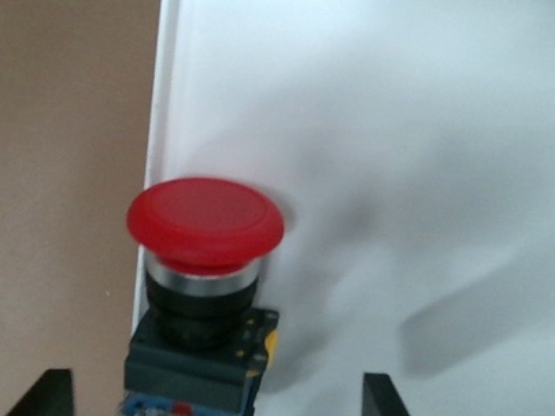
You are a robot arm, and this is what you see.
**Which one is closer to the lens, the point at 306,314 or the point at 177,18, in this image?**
The point at 177,18.

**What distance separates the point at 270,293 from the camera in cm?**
24.3 cm.

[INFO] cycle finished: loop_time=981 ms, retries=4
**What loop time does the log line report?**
981 ms

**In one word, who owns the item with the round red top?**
Unknown

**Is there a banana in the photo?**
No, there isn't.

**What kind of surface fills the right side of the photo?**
It is a smooth white surface with a raised edge and soft shadows on it.

